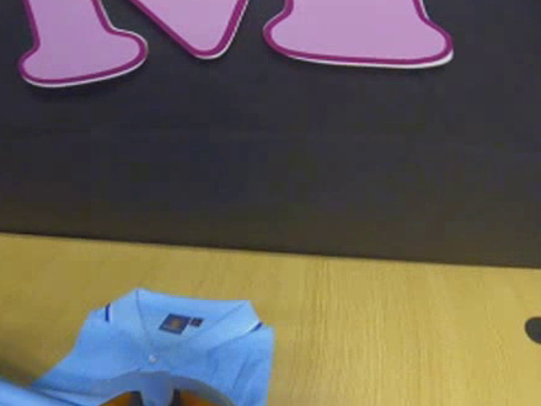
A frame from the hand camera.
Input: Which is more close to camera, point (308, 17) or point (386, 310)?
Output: point (308, 17)
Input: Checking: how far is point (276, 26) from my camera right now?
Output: 11.0 inches
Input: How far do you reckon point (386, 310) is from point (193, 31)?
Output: 16.8 inches
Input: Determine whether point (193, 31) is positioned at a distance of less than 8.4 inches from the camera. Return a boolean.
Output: false
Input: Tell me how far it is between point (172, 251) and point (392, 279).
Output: 13.7 inches
